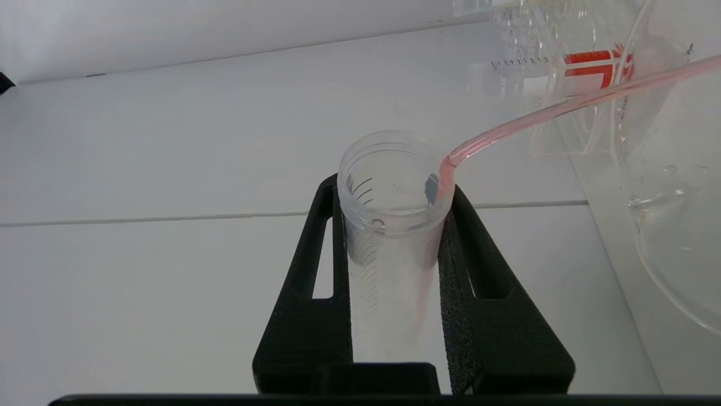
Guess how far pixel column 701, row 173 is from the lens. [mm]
229 mm
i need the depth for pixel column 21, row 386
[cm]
34.6 cm
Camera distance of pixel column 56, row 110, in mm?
619 mm
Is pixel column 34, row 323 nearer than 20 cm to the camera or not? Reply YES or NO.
NO
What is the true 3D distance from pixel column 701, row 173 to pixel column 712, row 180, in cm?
0.9 cm
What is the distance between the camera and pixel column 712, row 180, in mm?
221 mm
